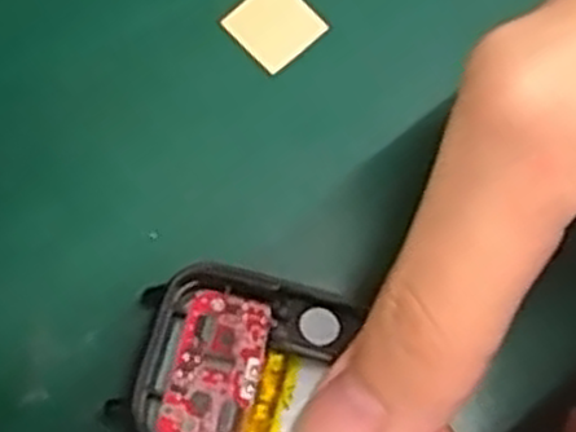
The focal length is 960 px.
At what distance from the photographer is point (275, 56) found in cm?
18.9

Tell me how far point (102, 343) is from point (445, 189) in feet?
0.239

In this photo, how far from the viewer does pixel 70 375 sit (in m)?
0.175

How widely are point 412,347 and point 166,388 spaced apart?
44 millimetres

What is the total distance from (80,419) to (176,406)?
0.072 ft

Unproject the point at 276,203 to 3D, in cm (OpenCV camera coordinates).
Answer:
(-0.2, -0.2, 18.2)

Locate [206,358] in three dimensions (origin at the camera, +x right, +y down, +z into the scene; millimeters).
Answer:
(-14, 25, 167)

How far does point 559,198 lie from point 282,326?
58mm

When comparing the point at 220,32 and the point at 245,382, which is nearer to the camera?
the point at 245,382

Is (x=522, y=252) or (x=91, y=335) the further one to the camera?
(x=91, y=335)

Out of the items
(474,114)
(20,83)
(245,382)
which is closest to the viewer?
(474,114)

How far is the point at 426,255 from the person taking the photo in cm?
14.3

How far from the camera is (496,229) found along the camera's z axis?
13.5 cm

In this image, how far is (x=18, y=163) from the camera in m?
0.183

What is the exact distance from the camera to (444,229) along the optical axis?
141 millimetres

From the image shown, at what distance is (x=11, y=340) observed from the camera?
0.176 meters

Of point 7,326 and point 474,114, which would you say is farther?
point 7,326

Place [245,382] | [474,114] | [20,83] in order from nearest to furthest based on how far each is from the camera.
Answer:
[474,114] < [245,382] < [20,83]

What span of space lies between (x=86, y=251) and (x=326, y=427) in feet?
0.189

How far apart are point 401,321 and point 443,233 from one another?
1.6 cm

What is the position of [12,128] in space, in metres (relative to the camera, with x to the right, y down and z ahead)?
(-0.053, -0.017, 0.185)

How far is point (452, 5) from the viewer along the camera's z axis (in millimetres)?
191

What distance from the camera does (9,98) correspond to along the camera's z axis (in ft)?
0.610
